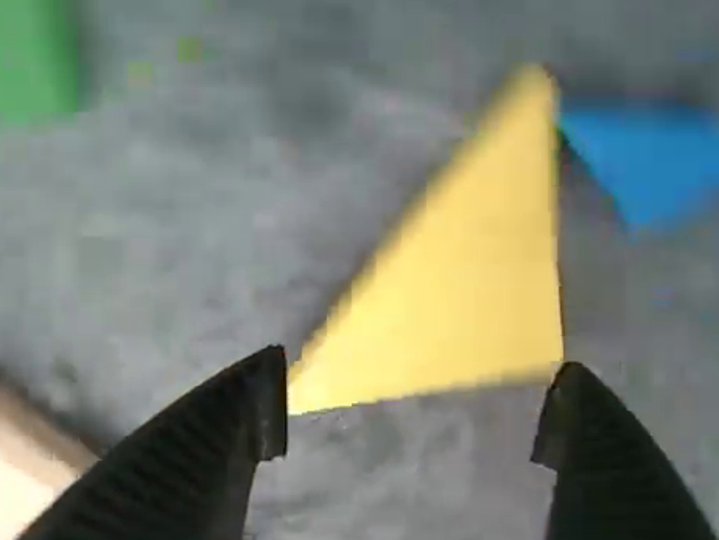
**Find which of pixel [529, 142] and pixel [596, 371] lies farther from the camera.**
pixel [596, 371]

**Find which of pixel [159, 274] and pixel [352, 525] lies farther from the camera.**
pixel [352, 525]

**Find which of pixel [372, 392] and pixel [710, 142] lies farther from the camera.**
pixel [372, 392]

**Estimate how far from the lens pixel [430, 364] is. Give it in meters. Digits only.**
0.169

**Work out how far pixel [159, 274] is from pixel [710, 142]. Give it in meters. Digits only.**
0.122

**How distant is pixel [430, 364] from pixel [352, 525] in meters? Digits only.**
0.060

**What is the Euclidean distance between pixel [596, 371] and pixel [372, 392] in meters? Digits only.**
0.054

